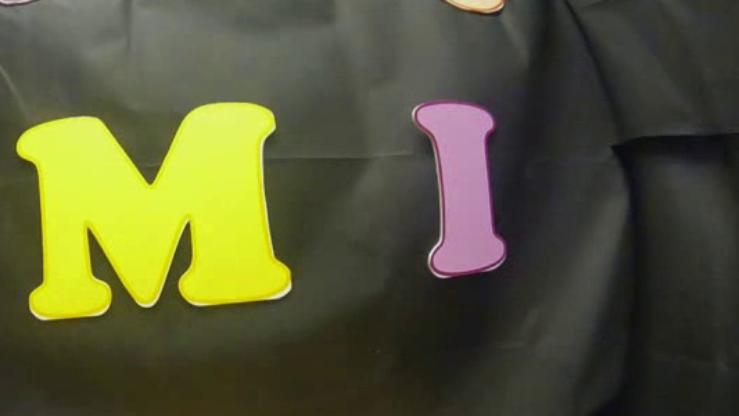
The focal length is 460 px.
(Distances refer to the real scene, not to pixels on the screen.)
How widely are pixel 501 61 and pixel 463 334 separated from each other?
0.59m

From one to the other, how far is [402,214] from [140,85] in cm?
45.1

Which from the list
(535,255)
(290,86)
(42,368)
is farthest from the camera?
(535,255)

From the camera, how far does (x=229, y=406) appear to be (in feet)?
1.85

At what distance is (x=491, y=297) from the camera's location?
732 millimetres

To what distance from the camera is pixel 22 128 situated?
507 millimetres

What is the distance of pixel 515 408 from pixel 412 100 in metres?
0.65

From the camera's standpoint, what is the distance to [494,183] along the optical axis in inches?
29.45

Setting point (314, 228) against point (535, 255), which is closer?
point (314, 228)

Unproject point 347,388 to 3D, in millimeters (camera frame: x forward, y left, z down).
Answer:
(636, 22, 313)

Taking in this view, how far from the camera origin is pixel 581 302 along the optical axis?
31.67 inches

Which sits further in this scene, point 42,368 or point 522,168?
point 522,168

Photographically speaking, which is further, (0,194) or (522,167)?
(522,167)

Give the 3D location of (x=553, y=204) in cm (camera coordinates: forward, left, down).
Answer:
(79.7, -35.5, -2.6)

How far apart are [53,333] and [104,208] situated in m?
0.22

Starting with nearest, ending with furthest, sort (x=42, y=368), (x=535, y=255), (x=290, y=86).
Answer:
(x=42, y=368), (x=290, y=86), (x=535, y=255)

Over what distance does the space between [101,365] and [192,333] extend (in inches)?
5.64

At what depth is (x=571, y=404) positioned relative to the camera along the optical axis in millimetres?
803

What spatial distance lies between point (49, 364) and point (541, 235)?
84.8cm

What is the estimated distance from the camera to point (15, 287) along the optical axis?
0.46m

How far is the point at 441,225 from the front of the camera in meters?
0.70

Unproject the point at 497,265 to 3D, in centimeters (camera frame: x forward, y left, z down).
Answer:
(73.4, -22.1, 9.8)

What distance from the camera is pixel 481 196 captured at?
73.1cm
